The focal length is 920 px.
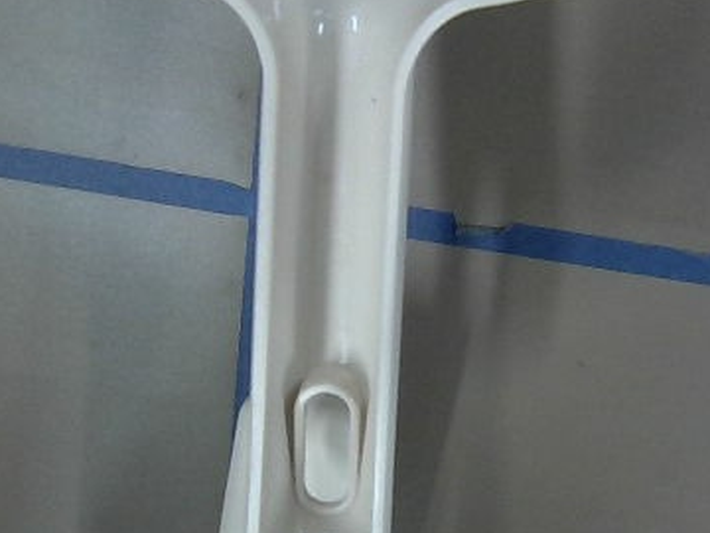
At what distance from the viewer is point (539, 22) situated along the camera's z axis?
0.241 m

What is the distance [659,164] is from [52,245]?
0.177m

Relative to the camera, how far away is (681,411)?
27.9 centimetres

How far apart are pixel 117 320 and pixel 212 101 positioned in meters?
0.076

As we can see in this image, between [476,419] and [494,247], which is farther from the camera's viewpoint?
[476,419]

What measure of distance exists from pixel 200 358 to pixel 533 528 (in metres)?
0.123

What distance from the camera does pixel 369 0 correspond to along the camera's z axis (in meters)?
0.180

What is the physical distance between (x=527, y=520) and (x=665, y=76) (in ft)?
0.491

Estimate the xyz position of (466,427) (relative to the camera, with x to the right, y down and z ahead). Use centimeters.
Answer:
(3.5, 5.1, 28.8)

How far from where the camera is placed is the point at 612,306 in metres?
0.268

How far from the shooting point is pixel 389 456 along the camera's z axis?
0.202 meters

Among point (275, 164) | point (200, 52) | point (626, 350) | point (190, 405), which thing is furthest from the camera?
point (190, 405)

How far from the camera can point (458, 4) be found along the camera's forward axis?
17.5 cm

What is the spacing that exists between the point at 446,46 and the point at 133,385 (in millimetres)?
143

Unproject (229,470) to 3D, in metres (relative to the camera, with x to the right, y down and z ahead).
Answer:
(-0.040, 0.066, 0.300)

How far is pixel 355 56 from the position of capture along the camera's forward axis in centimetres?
18.1

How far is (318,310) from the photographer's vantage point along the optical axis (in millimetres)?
191

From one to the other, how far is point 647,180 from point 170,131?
0.440 feet

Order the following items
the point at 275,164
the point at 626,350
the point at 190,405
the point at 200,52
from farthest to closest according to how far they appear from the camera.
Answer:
1. the point at 190,405
2. the point at 626,350
3. the point at 200,52
4. the point at 275,164

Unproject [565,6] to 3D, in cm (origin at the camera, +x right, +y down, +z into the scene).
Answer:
(5.5, -6.8, 23.9)

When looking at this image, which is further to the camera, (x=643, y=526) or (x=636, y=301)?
(x=643, y=526)

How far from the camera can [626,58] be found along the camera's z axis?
242 mm

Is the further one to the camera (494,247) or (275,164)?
(494,247)
